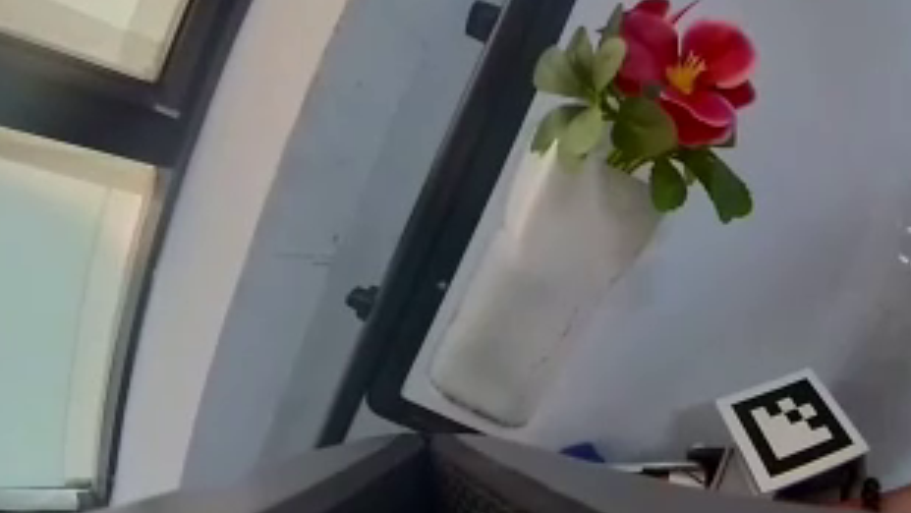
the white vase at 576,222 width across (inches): 2.4
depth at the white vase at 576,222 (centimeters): 20.4
